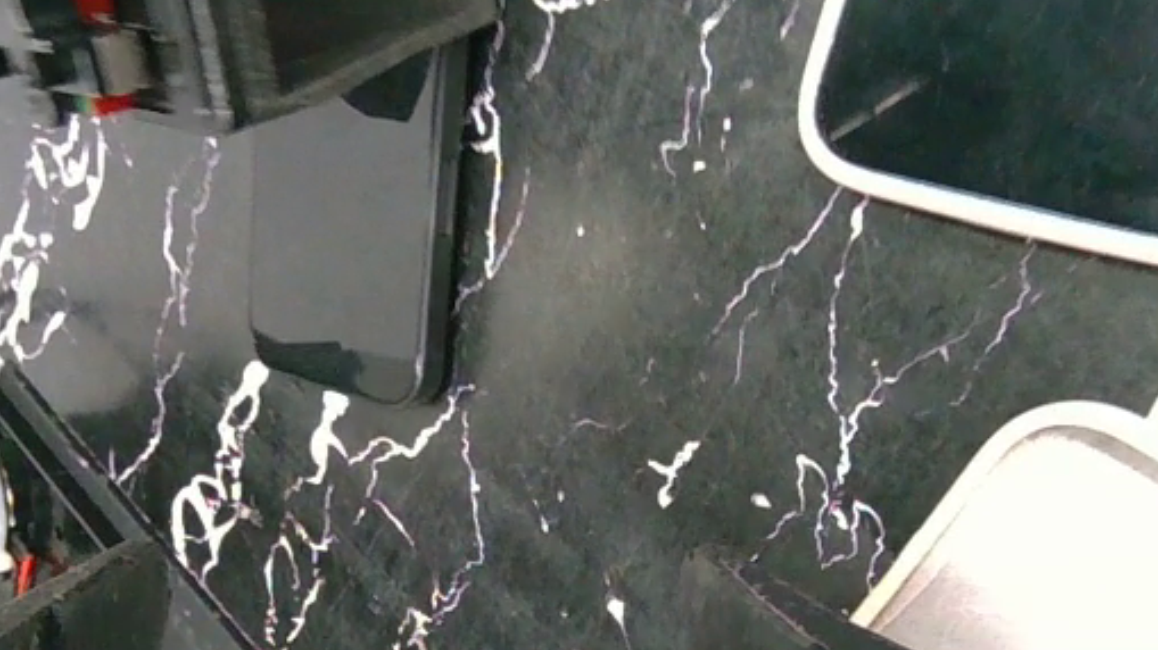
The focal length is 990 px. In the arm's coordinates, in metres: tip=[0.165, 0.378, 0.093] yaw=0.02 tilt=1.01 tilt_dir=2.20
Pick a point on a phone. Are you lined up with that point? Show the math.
Phone: pixel (1109, 73)
Where the gripper would land if lowered vertically: (668, 504)
Offset right in the picture ~ 0.076 m
Offset up in the picture ~ 0.070 m
Picture right, in the arm's axes = (cos(yaw), sin(yaw)) = (cos(0.02), sin(0.02)) = (1.000, 0.020)
Picture up, in the arm's axes = (-sin(yaw), cos(yaw)) = (-0.020, 1.000)
Move = offset right * picture right + offset up * picture up = 0.076 * (1.000, 0.020) + 0.070 * (-0.020, 1.000) = (0.075, 0.072) m
Target = tip + move = (0.165, 0.378) + (0.075, 0.072) = (0.240, 0.450) m
Length of the move = sqrt(0.075**2 + 0.072**2) = 0.104 m
Lined up (within 0.02 m)? 0.104 >= 0.02, so no
